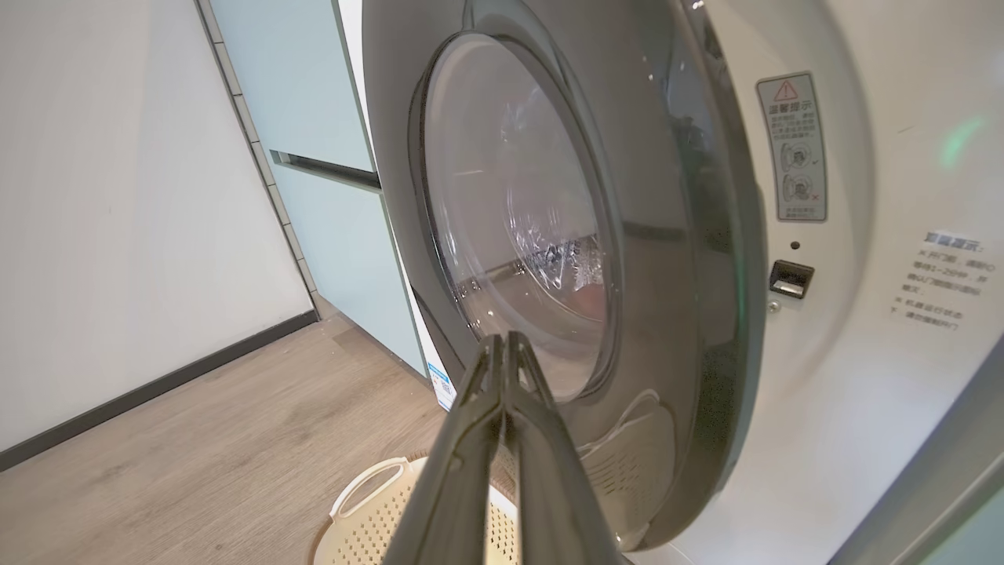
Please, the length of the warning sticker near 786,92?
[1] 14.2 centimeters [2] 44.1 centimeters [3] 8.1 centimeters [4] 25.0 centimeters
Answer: 3
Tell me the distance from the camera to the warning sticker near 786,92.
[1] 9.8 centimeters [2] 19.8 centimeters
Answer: 2
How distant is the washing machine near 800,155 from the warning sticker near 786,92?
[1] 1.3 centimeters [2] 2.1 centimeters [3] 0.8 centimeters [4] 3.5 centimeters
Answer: 4
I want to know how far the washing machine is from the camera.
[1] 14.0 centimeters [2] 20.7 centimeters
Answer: 2
